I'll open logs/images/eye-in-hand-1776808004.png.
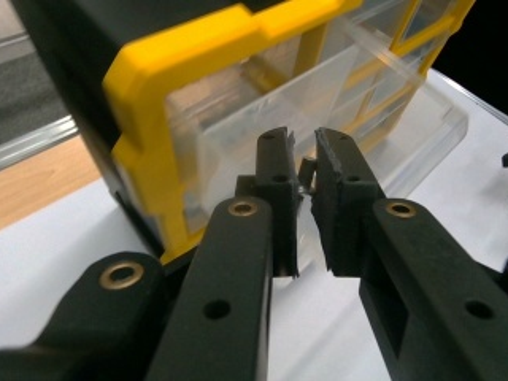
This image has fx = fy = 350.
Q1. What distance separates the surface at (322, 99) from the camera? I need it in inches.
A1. Roughly 8.0 in.

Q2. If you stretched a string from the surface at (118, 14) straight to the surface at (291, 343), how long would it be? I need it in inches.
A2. Roughly 13.8 in.

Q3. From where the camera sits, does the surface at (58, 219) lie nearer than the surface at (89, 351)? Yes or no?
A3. No.

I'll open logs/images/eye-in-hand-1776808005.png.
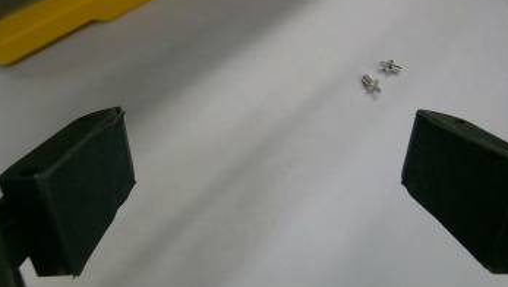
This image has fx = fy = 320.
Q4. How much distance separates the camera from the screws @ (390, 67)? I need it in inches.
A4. Roughly 9.3 in.

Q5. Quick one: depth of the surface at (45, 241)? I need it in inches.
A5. Roughly 2.5 in.

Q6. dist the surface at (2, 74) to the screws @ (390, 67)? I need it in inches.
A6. Roughly 10.2 in.

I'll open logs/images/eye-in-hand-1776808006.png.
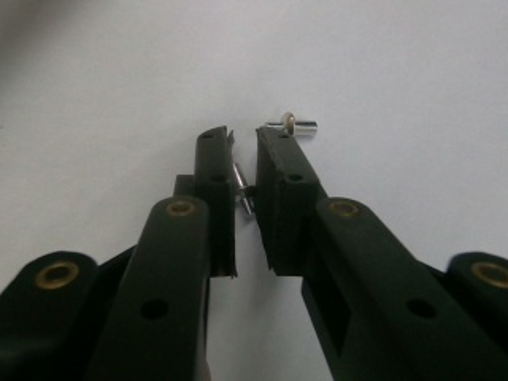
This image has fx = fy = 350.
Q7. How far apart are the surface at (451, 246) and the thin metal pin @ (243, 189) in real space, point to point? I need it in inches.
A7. Roughly 2.9 in.

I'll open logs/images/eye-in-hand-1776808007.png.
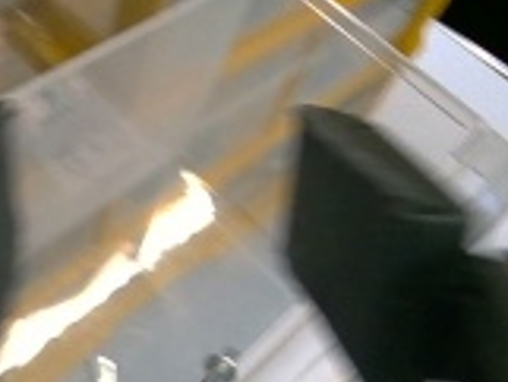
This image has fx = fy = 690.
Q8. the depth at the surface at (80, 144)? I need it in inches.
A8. Roughly 6.5 in.

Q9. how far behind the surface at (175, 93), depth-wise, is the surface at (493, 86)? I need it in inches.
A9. Roughly 19.5 in.

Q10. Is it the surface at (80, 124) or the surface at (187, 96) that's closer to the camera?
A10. The surface at (80, 124).

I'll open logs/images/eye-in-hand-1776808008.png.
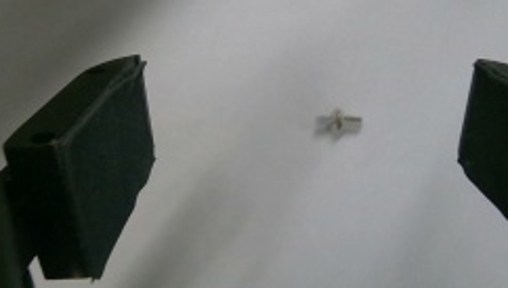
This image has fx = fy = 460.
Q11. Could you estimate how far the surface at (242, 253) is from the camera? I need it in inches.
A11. Roughly 5.9 in.

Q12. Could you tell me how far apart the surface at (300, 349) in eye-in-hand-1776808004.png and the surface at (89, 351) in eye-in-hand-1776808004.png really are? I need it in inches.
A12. Roughly 14.5 in.

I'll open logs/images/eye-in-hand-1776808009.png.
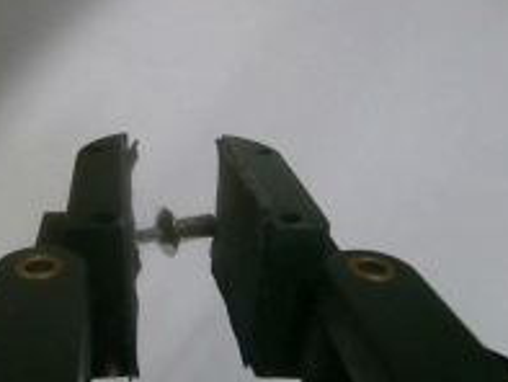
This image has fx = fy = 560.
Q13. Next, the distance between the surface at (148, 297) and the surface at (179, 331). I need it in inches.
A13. Roughly 0.5 in.

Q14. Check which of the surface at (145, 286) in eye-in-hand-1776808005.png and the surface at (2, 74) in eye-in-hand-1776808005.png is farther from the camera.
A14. The surface at (2, 74) in eye-in-hand-1776808005.png.

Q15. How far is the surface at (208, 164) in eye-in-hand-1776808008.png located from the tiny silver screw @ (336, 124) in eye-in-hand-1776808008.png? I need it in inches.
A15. Roughly 1.9 in.

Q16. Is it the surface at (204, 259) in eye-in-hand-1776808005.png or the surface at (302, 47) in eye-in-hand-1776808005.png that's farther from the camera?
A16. The surface at (302, 47) in eye-in-hand-1776808005.png.

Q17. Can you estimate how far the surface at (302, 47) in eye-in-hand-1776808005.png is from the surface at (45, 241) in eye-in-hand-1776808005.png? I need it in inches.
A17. Roughly 8.2 in.

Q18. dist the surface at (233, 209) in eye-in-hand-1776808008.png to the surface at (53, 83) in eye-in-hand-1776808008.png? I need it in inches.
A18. Roughly 3.0 in.

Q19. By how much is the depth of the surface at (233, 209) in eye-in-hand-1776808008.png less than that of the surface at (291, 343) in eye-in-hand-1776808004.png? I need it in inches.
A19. 8.9 in.

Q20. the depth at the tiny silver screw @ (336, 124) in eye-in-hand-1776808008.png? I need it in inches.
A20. Roughly 6.5 in.

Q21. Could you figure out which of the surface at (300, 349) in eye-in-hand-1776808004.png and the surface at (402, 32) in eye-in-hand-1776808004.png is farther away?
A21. The surface at (300, 349) in eye-in-hand-1776808004.png.

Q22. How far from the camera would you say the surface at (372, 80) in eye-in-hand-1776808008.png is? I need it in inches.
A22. Roughly 6.8 in.

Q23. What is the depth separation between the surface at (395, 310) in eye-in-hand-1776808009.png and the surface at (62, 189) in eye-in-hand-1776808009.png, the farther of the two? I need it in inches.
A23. Roughly 3.8 in.

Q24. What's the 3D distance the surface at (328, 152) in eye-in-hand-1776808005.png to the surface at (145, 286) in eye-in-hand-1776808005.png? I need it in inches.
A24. Roughly 5.1 in.

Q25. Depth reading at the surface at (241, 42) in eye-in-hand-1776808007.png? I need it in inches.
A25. Roughly 7.2 in.

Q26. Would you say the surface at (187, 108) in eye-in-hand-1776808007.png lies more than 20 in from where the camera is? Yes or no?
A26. No.

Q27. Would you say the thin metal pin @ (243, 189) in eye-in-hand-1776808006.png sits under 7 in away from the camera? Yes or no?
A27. Yes.

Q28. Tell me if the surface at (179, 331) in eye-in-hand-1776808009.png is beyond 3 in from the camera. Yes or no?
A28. Yes.

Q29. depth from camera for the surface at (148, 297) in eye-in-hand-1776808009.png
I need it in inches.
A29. Roughly 6.6 in.

